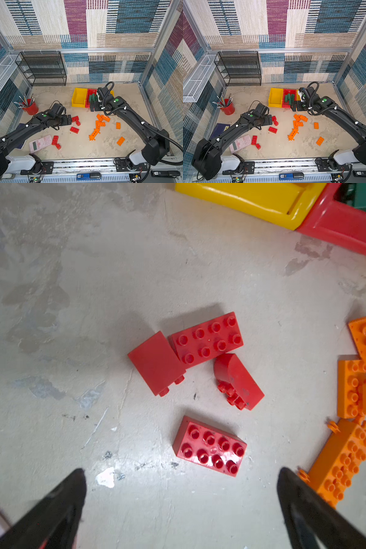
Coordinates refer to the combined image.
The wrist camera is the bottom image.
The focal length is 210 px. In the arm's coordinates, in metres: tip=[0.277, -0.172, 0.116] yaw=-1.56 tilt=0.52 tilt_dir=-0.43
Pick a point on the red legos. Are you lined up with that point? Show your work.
Red legos: pixel (205, 338)
Where the gripper would land: (152, 417)
Offset right in the picture ≈ 0.047 m
Offset up in the picture ≈ 0.069 m
Picture right, in the arm's axes = (cos(yaw), sin(yaw)) = (cos(-1.56), sin(-1.56)) = (0.011, -1.000)
Picture up, in the arm's axes = (-sin(yaw), cos(yaw)) = (1.000, 0.011)
Move = offset right × picture right + offset up × picture up = 0.047 × (0.011, -1.000) + 0.069 × (1.000, 0.011) = (0.070, -0.046) m
New position = tip + move = (0.277, -0.172) + (0.070, -0.046) = (0.347, -0.218) m
Length of the move = √(0.070² + (-0.046)²) = 0.084 m
Lined up (within 0.02 m)? 0.084 ≥ 0.02, so no
